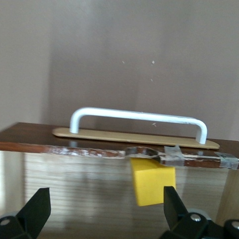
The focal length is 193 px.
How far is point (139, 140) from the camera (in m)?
0.225
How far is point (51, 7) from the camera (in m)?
0.318
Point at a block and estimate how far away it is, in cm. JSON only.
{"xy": [153, 180], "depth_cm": 22.4}
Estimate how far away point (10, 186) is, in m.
0.233
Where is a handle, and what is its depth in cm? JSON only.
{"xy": [138, 115], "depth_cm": 22.7}
